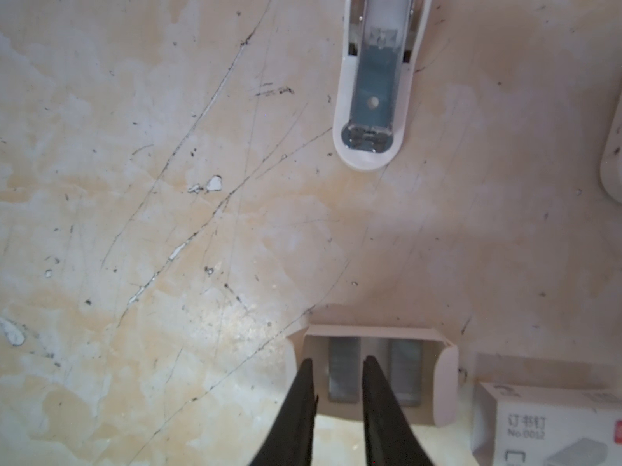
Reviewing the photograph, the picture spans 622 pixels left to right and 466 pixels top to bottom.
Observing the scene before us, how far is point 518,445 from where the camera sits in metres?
0.090

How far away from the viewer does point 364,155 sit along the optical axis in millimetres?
98

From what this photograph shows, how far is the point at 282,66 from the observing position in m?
0.110

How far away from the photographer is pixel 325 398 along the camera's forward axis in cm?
10.0

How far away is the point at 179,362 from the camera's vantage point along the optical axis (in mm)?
126

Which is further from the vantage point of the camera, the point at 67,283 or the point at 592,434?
the point at 67,283

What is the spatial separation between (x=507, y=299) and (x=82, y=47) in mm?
208

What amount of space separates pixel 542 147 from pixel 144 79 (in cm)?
16.8

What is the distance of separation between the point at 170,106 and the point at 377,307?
0.121 meters

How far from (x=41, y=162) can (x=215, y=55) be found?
0.091 metres

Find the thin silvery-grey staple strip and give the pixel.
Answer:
(344, 382)

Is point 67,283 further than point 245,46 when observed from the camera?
Yes

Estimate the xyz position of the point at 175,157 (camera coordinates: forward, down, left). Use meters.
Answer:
(0.119, -0.031, 0.058)

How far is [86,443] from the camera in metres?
0.136

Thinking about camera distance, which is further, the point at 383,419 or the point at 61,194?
the point at 61,194

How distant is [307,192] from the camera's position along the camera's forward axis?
0.111 meters

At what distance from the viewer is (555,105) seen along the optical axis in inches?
3.66

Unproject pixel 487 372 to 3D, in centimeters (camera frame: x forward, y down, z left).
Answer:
(10.4, 5.6, -7.5)
